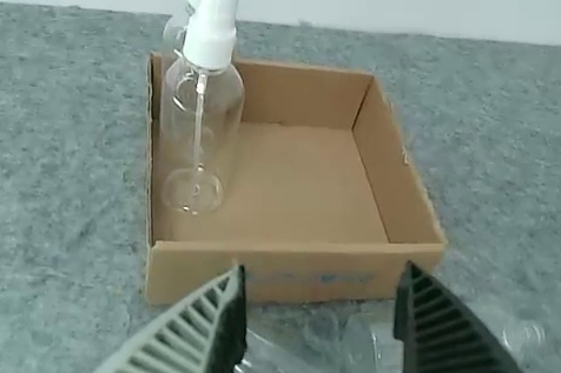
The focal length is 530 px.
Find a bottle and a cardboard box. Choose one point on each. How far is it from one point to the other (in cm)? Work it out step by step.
Bottle: pixel (204, 88), depth ~ 34.1 cm
Cardboard box: pixel (324, 214), depth ~ 43.3 cm
Offset across the image ~ 11.5 cm
Depth offset = 43.3 - 34.1 = 9.2 cm
Straight-line distance = sqrt(offset across the image**2 + depth offset**2) = sqrt(11.5**2 + 9.2**2) = 14.7 cm
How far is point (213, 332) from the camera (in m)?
0.105
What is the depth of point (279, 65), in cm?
43.2
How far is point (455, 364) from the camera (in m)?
0.092
